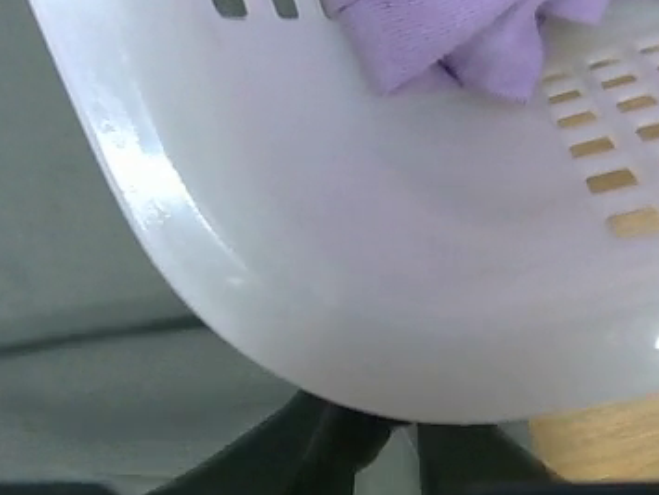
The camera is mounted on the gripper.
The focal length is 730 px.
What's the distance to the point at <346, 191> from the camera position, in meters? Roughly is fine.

0.09

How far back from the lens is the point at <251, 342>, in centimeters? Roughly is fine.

8

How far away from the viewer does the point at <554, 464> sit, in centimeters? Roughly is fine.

19

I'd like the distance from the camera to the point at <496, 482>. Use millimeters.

72

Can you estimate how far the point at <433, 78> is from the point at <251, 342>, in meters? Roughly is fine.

0.07

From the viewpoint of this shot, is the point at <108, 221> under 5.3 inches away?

no

